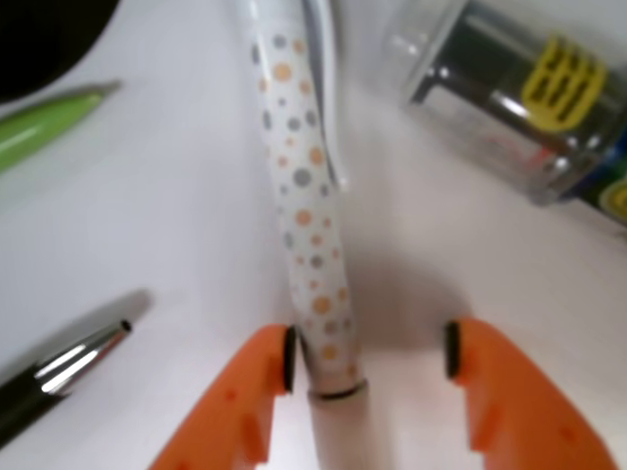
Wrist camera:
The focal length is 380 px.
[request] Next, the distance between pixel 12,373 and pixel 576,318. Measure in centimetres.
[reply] 10.9 cm.
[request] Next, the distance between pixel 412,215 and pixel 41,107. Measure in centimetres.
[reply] 6.8 cm.
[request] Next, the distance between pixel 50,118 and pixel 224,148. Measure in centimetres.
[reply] 3.0 cm.
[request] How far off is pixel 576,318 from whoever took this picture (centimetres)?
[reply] 6.7 cm.
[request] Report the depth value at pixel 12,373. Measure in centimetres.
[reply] 8.0 cm.
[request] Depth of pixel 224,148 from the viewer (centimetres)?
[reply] 7.1 cm.
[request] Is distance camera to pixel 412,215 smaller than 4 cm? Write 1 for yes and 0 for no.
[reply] 0
